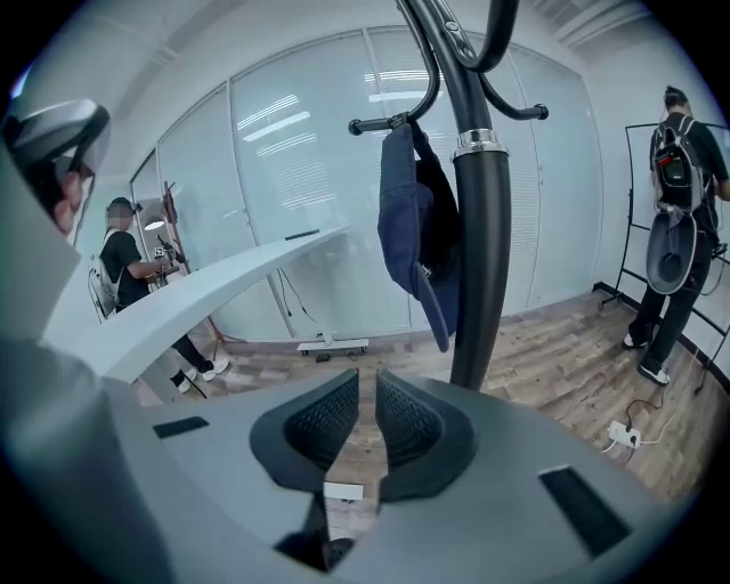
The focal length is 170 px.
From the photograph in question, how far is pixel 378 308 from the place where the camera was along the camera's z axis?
1261 millimetres

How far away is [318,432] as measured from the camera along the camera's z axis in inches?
2.67

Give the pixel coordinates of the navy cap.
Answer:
(416,227)

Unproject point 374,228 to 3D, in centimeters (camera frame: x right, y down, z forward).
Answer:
(5.2, -37.7, 103.8)

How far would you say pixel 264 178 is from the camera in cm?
91.9

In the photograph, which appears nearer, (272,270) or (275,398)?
(275,398)

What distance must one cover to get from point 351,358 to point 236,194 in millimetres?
1441

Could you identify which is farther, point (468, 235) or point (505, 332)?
point (505, 332)

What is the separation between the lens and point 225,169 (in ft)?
2.88

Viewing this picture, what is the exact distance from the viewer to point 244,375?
1.11 meters

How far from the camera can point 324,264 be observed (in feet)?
3.74

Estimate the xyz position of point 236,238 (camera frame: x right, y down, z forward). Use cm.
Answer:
(-96.0, -37.3, 107.8)

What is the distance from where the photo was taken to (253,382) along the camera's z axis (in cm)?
105.3

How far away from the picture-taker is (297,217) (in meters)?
1.02

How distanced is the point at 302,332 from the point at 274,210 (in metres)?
0.95

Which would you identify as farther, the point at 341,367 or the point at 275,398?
the point at 341,367

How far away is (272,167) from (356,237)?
732mm

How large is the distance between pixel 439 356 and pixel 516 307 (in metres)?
0.83
